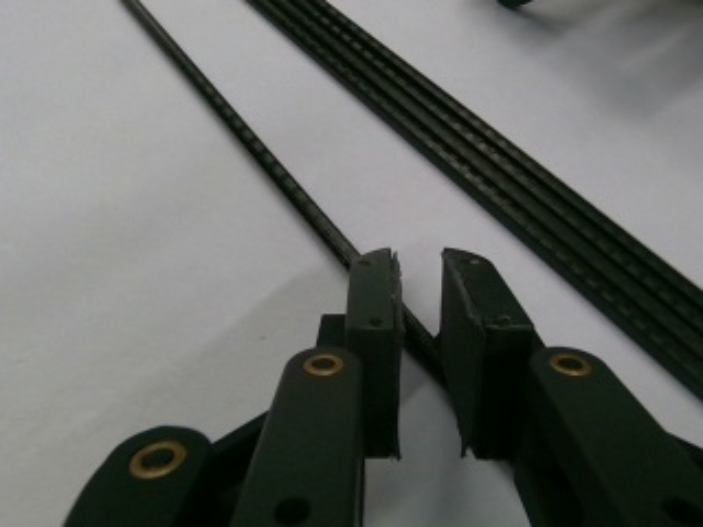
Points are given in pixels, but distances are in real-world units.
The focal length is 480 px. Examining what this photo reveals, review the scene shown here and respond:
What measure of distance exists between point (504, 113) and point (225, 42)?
91 millimetres

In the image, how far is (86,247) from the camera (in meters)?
0.119

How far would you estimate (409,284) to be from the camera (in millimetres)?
116

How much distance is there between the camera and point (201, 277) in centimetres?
11.7

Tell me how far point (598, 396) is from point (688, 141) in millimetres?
132

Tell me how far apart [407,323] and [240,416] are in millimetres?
41

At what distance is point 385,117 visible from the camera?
14.1 centimetres

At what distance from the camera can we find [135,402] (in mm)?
104

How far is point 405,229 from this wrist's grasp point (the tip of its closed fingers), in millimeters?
22

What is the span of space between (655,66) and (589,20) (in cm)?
3.0

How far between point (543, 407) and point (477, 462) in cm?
4.6

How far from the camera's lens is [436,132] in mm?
137

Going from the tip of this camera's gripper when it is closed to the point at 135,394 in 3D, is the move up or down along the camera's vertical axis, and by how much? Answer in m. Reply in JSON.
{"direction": "down", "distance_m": 0.021}

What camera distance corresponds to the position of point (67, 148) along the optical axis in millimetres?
130

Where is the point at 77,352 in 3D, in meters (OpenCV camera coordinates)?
(-0.060, 0.020, 0.108)

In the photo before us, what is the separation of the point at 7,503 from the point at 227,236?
6.9 centimetres

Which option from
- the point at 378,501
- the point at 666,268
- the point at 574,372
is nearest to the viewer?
the point at 574,372

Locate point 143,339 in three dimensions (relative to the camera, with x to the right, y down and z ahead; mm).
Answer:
(-47, 17, 110)

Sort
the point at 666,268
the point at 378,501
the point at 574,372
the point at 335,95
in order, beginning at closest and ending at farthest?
the point at 574,372 < the point at 378,501 < the point at 666,268 < the point at 335,95

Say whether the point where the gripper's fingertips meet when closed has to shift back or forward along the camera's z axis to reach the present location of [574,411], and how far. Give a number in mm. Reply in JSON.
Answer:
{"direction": "back", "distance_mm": 54}

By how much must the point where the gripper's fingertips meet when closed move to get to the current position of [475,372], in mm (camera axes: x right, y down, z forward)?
(4, 10, -38)

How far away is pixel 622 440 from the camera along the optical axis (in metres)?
0.054

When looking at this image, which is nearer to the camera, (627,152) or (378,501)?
(378,501)

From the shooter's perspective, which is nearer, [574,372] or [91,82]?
[574,372]

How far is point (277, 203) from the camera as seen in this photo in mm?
128

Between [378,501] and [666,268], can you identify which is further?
[666,268]

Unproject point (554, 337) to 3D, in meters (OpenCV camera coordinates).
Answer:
(0.051, 0.018, 0.117)
